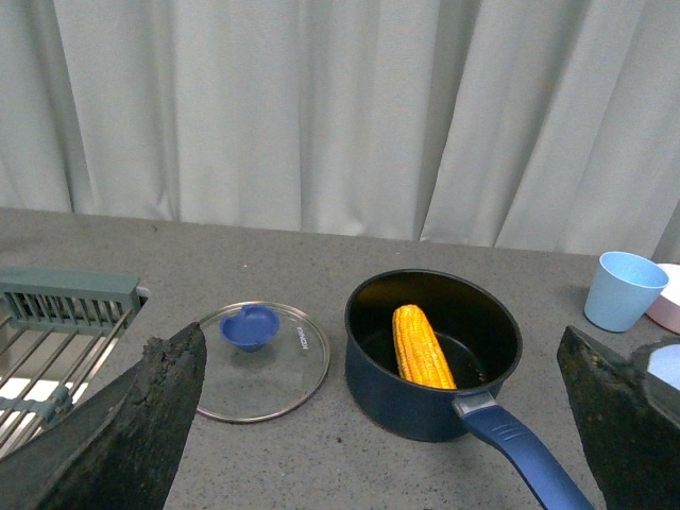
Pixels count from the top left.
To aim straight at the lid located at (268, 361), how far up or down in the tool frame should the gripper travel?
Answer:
267 millimeters down
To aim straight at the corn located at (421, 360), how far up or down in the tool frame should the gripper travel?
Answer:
215 millimeters down
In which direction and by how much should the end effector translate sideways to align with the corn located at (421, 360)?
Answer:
67 millimeters right
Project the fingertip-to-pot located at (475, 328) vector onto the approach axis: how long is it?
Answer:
299 millimeters
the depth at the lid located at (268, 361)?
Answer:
474 millimeters
